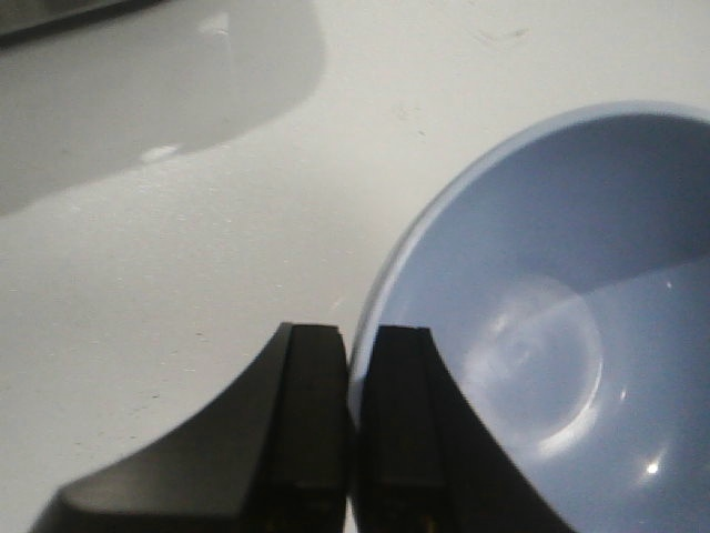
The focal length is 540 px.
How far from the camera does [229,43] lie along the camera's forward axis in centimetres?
32.8

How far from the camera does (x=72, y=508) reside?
60mm

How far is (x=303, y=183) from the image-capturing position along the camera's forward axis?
313 mm

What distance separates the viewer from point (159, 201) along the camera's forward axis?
1.001 ft

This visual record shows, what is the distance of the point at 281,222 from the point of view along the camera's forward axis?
12.10 inches

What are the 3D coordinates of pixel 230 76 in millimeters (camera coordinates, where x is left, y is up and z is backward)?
(75, 98, -324)

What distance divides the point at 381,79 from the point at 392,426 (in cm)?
28.0

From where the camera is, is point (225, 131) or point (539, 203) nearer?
point (539, 203)

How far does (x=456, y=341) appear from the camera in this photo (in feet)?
0.493

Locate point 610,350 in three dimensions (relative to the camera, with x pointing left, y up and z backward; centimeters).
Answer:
(-7.5, -3.2, -16.2)

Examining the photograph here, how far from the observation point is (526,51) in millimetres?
345

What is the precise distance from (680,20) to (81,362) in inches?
16.51

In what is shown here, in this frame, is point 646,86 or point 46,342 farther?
point 646,86

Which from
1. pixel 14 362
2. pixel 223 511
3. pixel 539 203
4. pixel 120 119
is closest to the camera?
pixel 223 511

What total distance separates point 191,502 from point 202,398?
0.783 feet

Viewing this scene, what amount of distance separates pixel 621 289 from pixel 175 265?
0.224 meters

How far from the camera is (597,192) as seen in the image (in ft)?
0.470

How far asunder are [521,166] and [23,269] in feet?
0.891

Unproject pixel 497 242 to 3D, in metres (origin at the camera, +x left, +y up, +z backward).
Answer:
(-0.038, 0.000, -0.145)

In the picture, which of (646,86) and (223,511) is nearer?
(223,511)

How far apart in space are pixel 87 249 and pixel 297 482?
0.265 metres

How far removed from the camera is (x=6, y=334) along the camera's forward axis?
28.5cm

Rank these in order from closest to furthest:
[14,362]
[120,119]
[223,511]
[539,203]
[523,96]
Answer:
[223,511] < [539,203] < [14,362] < [120,119] < [523,96]
